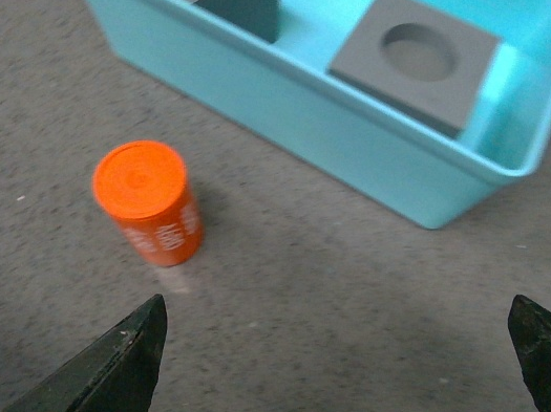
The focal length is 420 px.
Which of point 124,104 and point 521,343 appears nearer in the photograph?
point 521,343

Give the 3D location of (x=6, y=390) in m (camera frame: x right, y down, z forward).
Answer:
(-0.150, 0.103, 0.237)

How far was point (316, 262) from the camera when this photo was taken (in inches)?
11.01

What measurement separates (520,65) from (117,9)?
0.335 meters

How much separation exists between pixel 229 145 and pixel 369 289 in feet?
0.483

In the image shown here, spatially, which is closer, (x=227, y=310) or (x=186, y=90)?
(x=227, y=310)

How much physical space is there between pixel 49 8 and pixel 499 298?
0.428 m

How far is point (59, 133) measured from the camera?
0.314 meters

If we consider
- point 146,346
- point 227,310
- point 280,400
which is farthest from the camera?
point 227,310

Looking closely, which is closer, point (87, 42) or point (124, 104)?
point (124, 104)

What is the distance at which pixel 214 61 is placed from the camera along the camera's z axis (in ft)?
0.878

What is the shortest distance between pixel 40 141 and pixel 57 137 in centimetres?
1.1

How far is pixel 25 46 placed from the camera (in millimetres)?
349

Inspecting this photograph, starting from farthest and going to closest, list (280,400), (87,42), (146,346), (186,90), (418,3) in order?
(87,42) → (186,90) → (418,3) → (280,400) → (146,346)

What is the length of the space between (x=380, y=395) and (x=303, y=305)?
70 millimetres

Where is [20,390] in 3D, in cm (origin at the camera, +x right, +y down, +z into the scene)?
(-14.2, 10.3, 23.7)

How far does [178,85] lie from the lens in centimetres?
32.5

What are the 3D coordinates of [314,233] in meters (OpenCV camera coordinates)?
(0.027, 0.019, 0.290)

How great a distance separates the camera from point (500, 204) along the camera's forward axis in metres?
0.309

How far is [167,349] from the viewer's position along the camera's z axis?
0.250 meters

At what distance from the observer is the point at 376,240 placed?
0.289 meters

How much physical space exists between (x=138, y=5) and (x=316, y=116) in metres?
0.131

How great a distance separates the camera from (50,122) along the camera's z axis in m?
0.318
